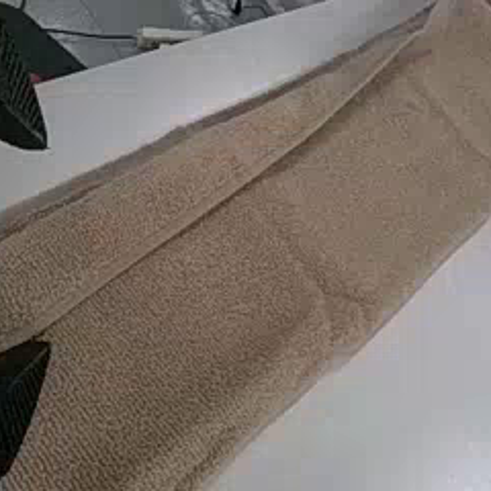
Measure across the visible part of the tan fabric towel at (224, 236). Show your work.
Real size ≈ 15.6 cm
Edge pixels: (175, 133), (300, 396)
Apparent size = √((300 − 175)² + (396 − 133)²) = 291 px
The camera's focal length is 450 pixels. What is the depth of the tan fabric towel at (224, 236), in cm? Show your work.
Depth = focal length × real size / apparent size = 450 × 15.6 / 291 = 24.1 cm
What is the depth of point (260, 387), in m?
0.199
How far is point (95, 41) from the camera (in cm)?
130.0
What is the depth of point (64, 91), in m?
0.241
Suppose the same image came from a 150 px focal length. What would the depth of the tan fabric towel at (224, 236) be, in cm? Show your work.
Depth = focal length × real size / apparent size = 150 × 15.6 / 291 = 8.0 cm
